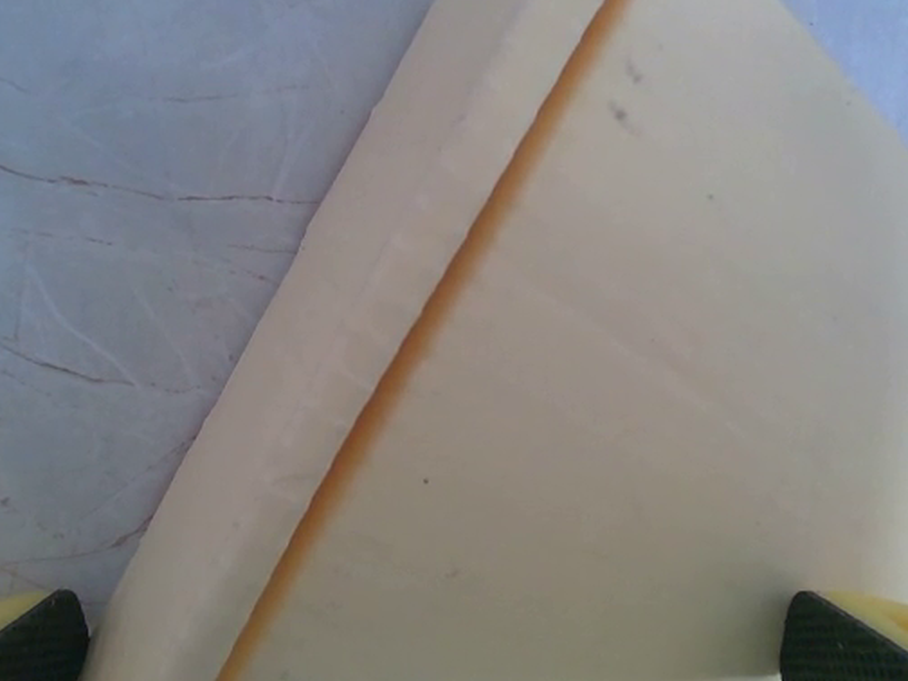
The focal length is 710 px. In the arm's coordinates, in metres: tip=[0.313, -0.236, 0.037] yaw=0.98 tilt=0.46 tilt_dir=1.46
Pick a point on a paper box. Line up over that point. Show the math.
Paper box: pixel (635, 415)
Going straight down, the gripper lands at: (431, 630)
Gap right in the image ≈ 0.022 m
Gap up in the image ≈ 0.029 m
Image right, in the arm's axes = (cos(yaw), sin(yaw)) = (cos(0.98), sin(0.98)) = (0.557, 0.830)
Image up, in the arm's axes = (-sin(yaw), cos(yaw)) = (-0.830, 0.557)
Move = gap right × image right + gap up × image up = 0.022 × (0.557, 0.830) + 0.029 × (-0.830, 0.557) = (-0.012, 0.034) m
Goal = tip + move = (0.313, -0.236) + (-0.012, 0.034) = (0.301, -0.202) m
Length of the move = √((-0.012)² + 0.034²) = 0.036 m
Lined up before the move (within 0.02 m)? 0.036 ≥ 0.02, so no
